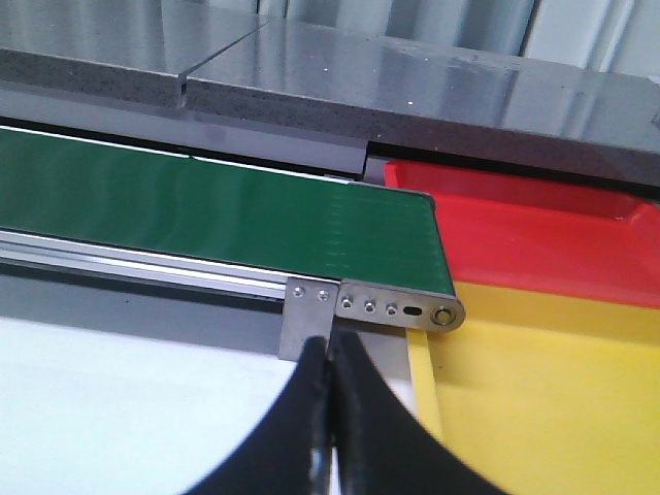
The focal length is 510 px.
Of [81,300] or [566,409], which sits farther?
[81,300]

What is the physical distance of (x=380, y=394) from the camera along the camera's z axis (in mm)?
85

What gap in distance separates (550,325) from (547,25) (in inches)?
38.87

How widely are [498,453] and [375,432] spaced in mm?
268

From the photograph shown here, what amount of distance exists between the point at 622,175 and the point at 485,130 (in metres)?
0.171

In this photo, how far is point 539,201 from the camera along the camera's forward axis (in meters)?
0.624

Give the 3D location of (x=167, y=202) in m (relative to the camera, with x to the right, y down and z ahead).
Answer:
(-0.117, -0.024, 0.375)

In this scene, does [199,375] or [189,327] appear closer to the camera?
[199,375]

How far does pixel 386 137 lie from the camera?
59.4cm

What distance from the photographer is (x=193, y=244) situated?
0.332 meters

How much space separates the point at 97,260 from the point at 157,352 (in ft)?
0.237

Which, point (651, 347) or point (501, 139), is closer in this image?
point (651, 347)

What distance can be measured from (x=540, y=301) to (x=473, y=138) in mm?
241

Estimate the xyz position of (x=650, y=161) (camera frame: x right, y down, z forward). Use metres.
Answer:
(0.369, -0.084, 0.584)

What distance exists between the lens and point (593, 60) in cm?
117.8

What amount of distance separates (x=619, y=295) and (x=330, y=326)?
0.248m

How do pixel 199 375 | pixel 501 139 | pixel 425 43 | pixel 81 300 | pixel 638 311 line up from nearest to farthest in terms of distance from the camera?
pixel 199 375 → pixel 81 300 → pixel 638 311 → pixel 501 139 → pixel 425 43

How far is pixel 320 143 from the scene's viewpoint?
0.623m

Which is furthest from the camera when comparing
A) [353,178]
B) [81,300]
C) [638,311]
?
[353,178]

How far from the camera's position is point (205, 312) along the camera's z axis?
0.381 metres

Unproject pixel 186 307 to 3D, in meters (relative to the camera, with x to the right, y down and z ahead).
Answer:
(-0.106, 0.054, 0.383)

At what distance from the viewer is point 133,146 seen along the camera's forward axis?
637 millimetres

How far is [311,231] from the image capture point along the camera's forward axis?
1.209 ft
